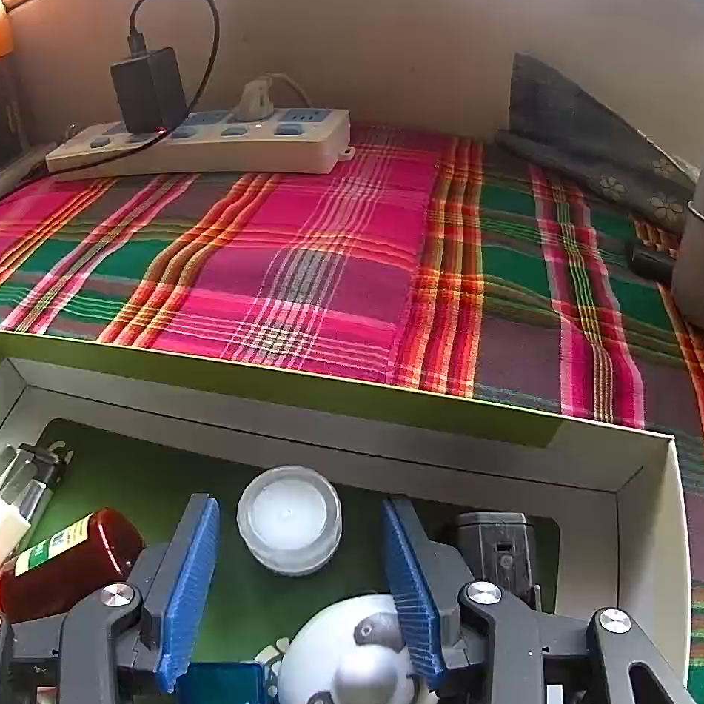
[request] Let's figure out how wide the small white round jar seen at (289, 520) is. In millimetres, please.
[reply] About 28 mm across.
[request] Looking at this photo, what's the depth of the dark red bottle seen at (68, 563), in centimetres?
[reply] Approximately 9.4 cm.
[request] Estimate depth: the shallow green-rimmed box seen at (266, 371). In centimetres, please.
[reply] 12.4 cm.
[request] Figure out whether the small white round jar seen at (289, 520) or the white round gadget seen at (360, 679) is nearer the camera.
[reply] The white round gadget is closer.
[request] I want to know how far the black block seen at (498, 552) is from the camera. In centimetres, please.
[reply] Estimated at 9.9 cm.
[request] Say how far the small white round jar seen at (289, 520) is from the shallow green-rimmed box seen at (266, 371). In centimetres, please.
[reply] Roughly 4.0 cm in a straight line.
